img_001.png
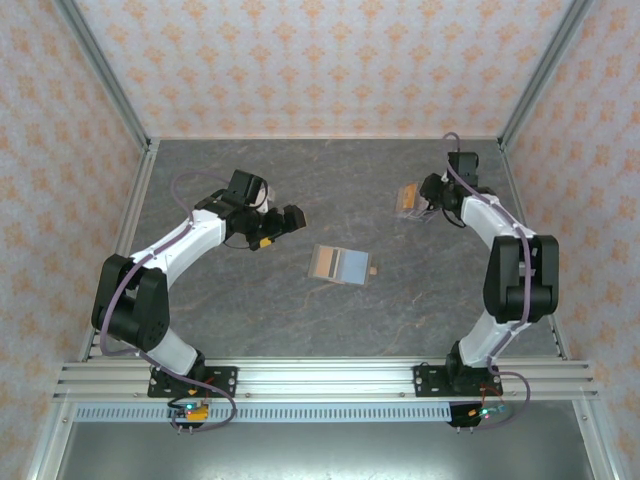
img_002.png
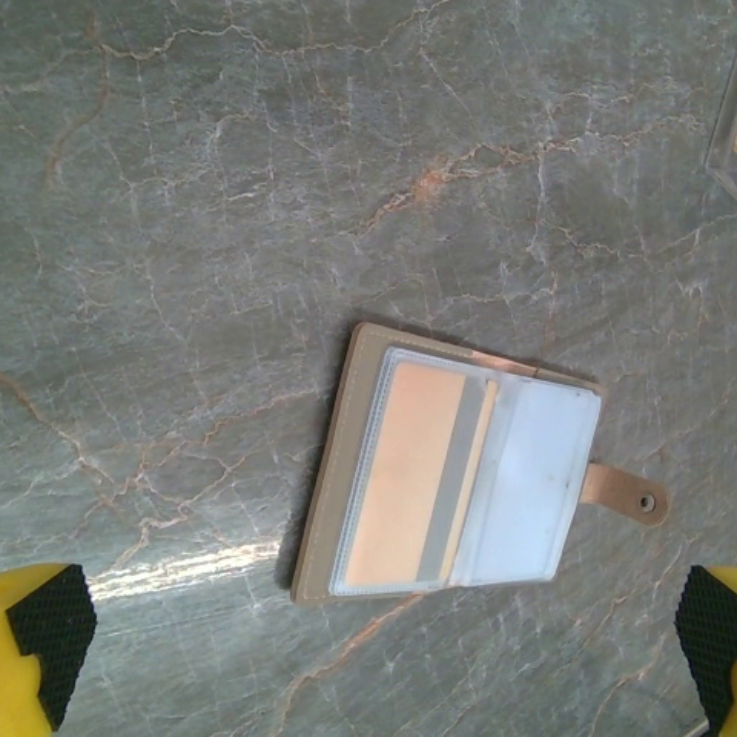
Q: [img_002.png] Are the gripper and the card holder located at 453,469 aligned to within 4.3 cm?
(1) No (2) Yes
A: 1
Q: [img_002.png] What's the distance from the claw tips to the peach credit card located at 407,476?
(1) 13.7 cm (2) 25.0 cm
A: 1
